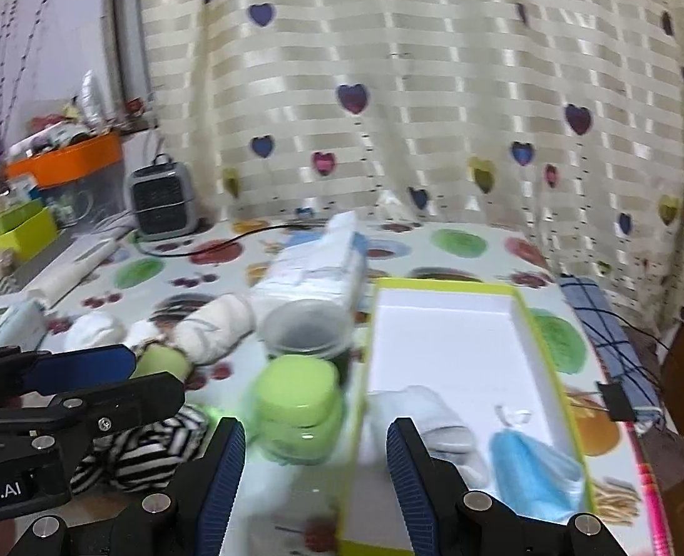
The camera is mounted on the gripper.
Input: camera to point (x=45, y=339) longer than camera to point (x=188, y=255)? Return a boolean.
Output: false
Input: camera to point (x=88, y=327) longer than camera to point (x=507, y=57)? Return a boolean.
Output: false
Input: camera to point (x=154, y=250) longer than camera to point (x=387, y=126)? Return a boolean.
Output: false
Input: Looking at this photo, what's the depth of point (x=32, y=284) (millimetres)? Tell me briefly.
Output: From where the picture was taken, point (x=32, y=284) is about 536 millimetres away.
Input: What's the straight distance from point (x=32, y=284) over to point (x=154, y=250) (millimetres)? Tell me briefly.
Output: Between point (x=32, y=284) and point (x=154, y=250), the distance is 258 millimetres.
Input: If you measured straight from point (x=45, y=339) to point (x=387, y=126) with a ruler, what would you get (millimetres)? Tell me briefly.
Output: The vector from point (x=45, y=339) to point (x=387, y=126) has a length of 671 millimetres.
